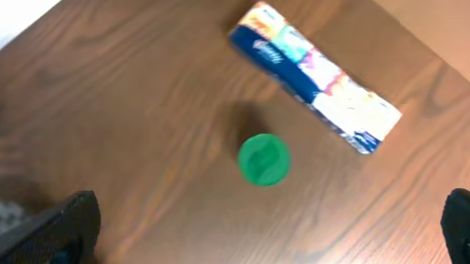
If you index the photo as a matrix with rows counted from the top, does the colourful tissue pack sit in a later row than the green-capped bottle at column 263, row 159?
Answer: No
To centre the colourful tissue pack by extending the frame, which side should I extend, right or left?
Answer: Right
